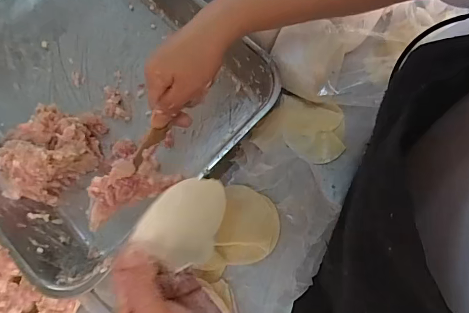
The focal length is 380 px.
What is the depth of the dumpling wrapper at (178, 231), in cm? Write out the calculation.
Edges: (218, 181), (160, 265)
True size ≈ 8.5 cm
Size in the image = √((218 - 160)² + (265 - 181)²) = 102 px
Depth = focal length · true size / size in the image = 380 · 8.5 / 102 = 31.7 cm
